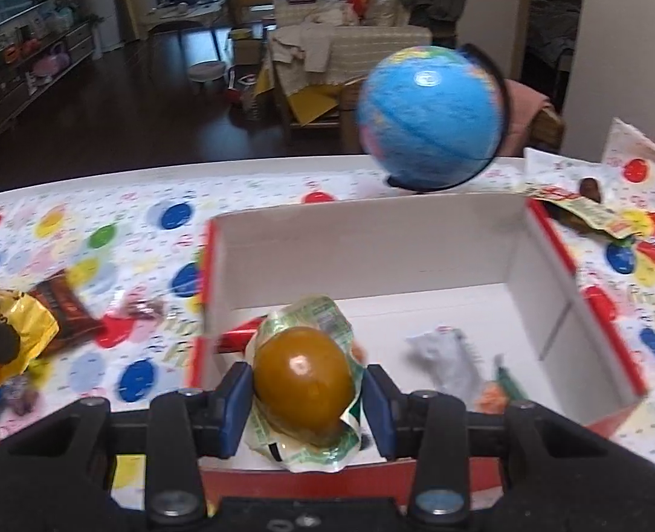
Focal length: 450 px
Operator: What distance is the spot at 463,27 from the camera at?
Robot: about 1.819 m
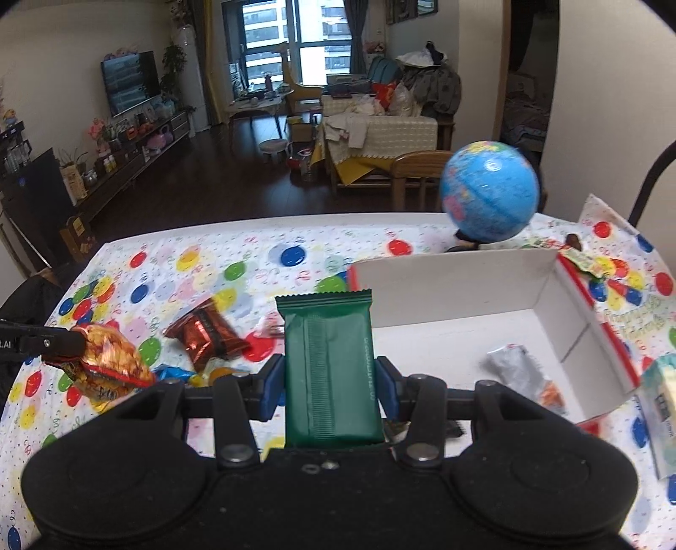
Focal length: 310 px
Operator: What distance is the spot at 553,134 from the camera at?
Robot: about 0.819 m
